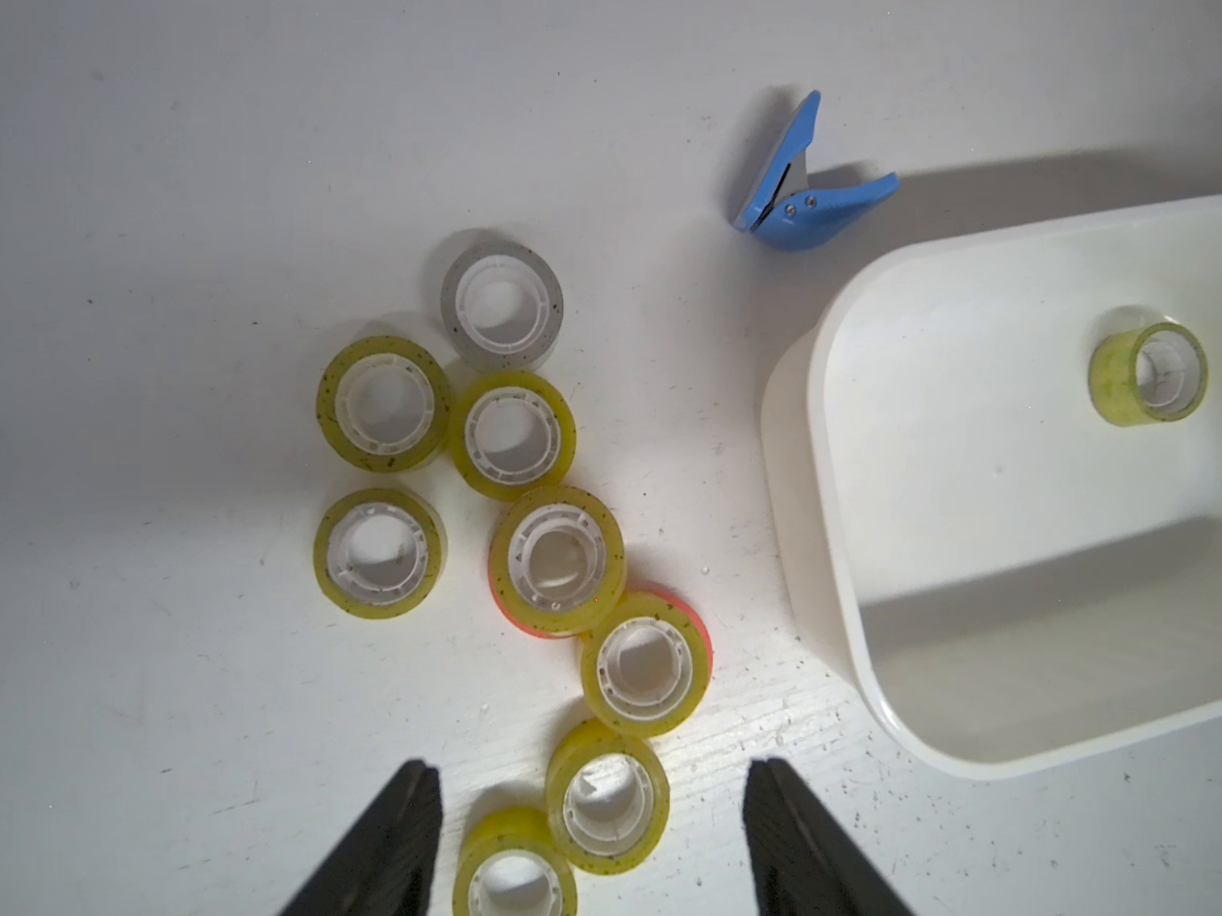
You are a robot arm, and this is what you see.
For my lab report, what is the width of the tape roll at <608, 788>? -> 49 mm.
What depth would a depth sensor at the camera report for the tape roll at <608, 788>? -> 224 mm.
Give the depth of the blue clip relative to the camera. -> 219 mm.
